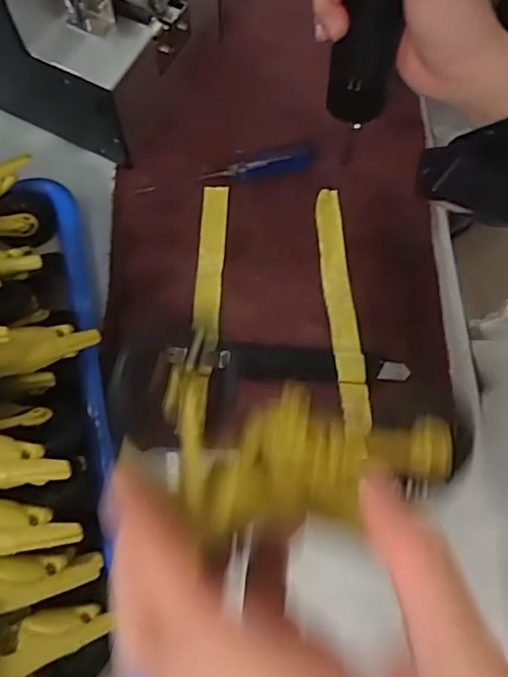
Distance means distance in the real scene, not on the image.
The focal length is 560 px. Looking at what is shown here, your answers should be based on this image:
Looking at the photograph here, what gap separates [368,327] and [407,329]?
0.022 meters

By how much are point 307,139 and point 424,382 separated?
0.172 metres

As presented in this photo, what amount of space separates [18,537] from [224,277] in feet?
0.603

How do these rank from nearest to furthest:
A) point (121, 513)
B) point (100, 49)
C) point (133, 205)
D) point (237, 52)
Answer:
point (121, 513) → point (100, 49) → point (133, 205) → point (237, 52)

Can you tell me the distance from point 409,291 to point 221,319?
11.2 centimetres

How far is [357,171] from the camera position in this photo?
0.363 m

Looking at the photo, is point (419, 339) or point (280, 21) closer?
point (419, 339)

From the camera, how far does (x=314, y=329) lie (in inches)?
13.28

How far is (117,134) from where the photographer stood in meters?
0.327

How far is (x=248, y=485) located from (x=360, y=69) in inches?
9.59

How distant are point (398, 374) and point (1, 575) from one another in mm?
223

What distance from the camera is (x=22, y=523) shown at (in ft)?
0.721

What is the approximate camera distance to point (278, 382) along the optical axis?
1.050ft

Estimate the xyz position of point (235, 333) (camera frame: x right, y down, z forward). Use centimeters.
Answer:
(-1.1, -0.4, 33.2)

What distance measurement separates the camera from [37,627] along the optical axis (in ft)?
0.834

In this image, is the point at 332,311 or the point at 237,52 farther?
the point at 237,52

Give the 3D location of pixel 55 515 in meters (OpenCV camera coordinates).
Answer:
(-0.079, 0.069, 0.223)

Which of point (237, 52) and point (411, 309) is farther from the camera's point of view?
point (237, 52)

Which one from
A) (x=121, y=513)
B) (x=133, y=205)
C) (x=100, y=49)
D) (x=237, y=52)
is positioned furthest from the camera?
(x=237, y=52)

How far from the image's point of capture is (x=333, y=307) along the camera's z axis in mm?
343

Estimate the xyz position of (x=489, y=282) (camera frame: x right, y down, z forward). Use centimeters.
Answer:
(21.8, -5.4, 54.5)

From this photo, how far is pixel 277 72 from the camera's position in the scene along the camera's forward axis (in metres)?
0.389

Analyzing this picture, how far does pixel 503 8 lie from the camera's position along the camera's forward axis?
112.2 centimetres
